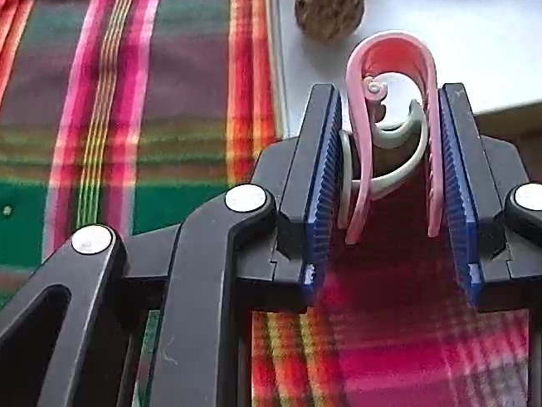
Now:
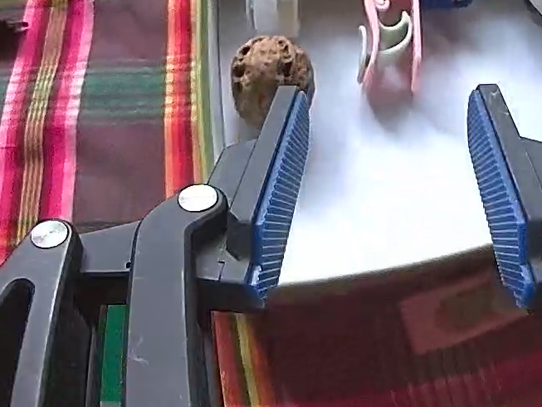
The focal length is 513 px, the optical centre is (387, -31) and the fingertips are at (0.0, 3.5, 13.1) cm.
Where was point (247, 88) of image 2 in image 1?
[309, 1]
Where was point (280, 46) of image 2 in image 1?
out of view
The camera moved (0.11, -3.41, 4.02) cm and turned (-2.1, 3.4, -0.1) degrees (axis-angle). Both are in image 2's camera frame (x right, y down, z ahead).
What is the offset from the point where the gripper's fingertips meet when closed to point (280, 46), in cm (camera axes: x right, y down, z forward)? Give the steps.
Match in image 1: out of view, so can't triangulate
Depth by eye ≈ 16.8 cm
Right of the camera = (x - centre x) · depth / focal length = (280 - 387) · 16.8 / 513 = -3.5 cm
Down from the camera = (y - centre y) · depth / focal length = (46 - (-31)) · 16.8 / 513 = 2.5 cm
From the fingertips = (right, down, depth) - fingertips = (-3.5, 2.5, 16.8) - (0.0, 3.5, 13.1) = (-3.5, -1.0, 3.7) cm
If I closed now, would that point be between the fingertips? no
